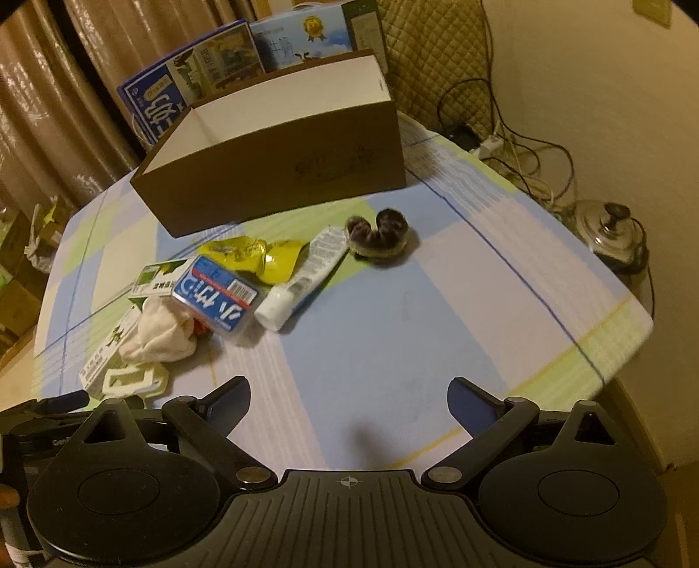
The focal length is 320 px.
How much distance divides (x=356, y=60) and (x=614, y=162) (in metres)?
0.604

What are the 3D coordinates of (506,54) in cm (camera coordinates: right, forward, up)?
(43.1, 62.7, 68.2)

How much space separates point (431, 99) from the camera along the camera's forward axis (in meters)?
0.758

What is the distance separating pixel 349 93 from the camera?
47.9 centimetres

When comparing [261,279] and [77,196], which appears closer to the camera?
[261,279]

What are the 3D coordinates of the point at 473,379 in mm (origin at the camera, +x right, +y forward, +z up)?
(96, 235, -58)

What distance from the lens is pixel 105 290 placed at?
418 millimetres

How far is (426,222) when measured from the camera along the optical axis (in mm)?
335

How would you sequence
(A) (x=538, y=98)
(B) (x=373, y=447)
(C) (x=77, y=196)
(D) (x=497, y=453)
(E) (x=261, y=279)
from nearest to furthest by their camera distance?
(D) (x=497, y=453)
(B) (x=373, y=447)
(E) (x=261, y=279)
(A) (x=538, y=98)
(C) (x=77, y=196)

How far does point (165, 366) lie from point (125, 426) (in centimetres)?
28.3

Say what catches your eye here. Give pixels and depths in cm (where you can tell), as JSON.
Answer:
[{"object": "yellow packet", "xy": [261, 256], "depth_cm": 31.8}, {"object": "white tube", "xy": [305, 275], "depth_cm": 31.3}, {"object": "metal pot", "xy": [612, 231], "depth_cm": 43.6}, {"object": "dark scrunchie", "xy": [377, 231], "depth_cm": 29.1}, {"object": "open brown box", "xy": [279, 174], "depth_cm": 35.3}, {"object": "blue-labelled clear case", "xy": [214, 295]}]

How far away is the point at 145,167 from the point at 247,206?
0.171m

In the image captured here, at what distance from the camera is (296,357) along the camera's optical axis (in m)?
0.282

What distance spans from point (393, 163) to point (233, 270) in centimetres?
20.9

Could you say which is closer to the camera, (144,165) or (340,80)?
(144,165)

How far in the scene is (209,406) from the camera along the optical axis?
0.094 metres

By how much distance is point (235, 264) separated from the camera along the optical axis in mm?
310

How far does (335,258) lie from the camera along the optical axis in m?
0.325
